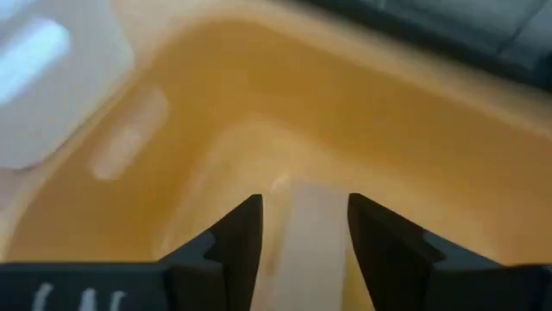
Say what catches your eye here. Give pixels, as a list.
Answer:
- pale wooden block (312,246)

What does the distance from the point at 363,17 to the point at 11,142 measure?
0.248m

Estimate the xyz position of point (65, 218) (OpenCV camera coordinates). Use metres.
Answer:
(-0.135, 0.040, 0.176)

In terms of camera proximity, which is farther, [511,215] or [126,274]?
[511,215]

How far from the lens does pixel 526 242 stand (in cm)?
13.2

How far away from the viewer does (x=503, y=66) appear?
0.181 m

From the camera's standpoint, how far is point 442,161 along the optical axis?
143mm

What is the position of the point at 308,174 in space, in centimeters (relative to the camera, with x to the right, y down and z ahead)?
(1.9, 1.0, 16.6)

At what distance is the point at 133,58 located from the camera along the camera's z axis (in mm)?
209

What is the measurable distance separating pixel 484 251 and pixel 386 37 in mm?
152

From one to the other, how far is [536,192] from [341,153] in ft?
0.296

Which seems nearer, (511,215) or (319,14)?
(511,215)

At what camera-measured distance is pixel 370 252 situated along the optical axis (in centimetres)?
8.5

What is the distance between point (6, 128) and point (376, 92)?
0.676 feet

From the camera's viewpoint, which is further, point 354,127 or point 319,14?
point 319,14

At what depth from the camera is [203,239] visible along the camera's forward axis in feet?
0.221

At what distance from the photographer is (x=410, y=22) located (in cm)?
19.8

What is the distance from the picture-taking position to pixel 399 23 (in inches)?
7.98
